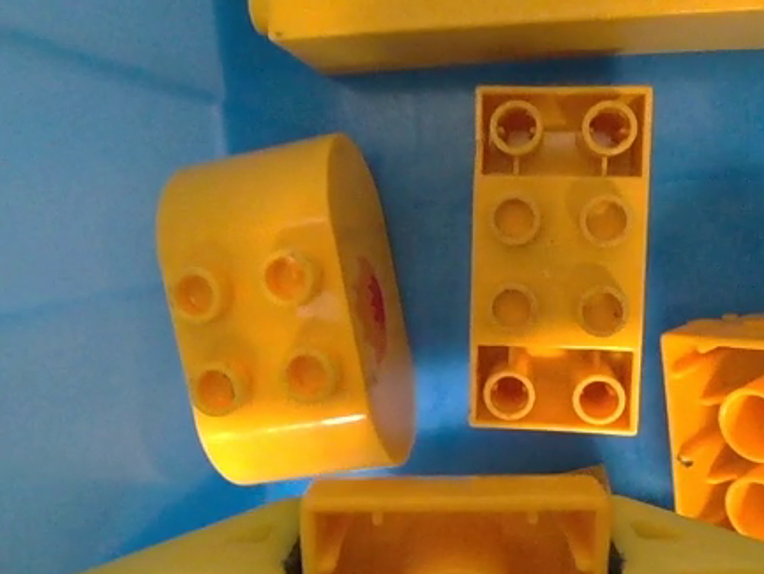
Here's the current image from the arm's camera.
Q1. Which side of the rounded brick at <284, 311> is the inner side, facing the long brick at <560, 256>, in the image, left or right?
1: left
2: right
A1. 2

Q2. Would sliding the long brick at <560, 256> rightward in the image start closing the horizontal gap to the rounded brick at <284, 311>?
1: yes
2: no
A2. 2

